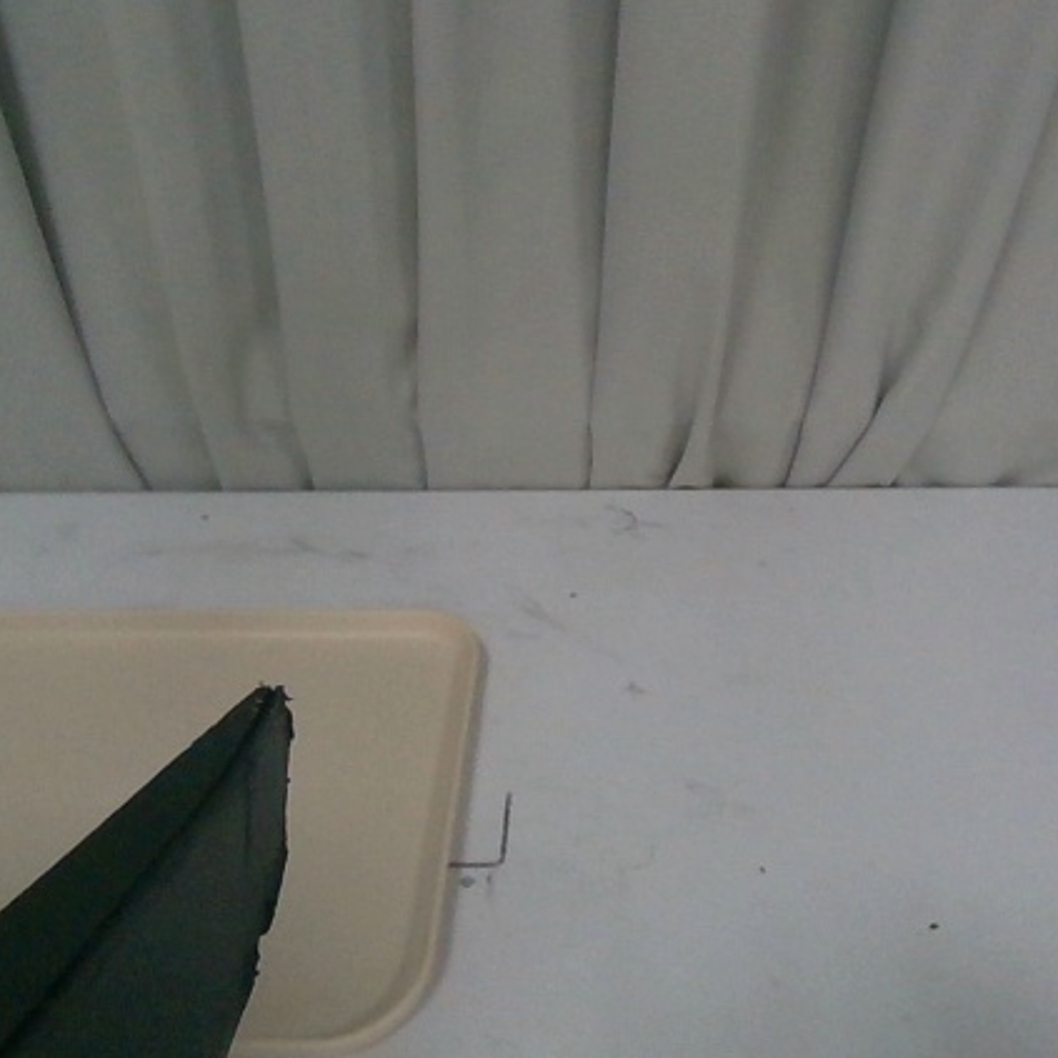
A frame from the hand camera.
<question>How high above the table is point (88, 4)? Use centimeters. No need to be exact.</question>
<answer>28</answer>
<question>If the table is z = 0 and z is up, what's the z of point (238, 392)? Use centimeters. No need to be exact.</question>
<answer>8</answer>
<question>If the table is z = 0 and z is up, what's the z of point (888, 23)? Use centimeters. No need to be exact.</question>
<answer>27</answer>
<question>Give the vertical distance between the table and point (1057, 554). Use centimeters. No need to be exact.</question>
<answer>0</answer>
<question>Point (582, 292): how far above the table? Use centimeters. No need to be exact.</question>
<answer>14</answer>
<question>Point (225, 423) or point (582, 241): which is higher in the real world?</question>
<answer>point (582, 241)</answer>
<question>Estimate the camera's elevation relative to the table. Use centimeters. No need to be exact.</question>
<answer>34</answer>
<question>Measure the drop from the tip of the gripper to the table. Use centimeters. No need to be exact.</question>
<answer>26</answer>
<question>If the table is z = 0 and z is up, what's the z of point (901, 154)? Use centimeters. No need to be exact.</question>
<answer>22</answer>
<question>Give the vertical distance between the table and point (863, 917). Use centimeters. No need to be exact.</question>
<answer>0</answer>
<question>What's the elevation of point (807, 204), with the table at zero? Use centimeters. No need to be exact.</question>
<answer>19</answer>
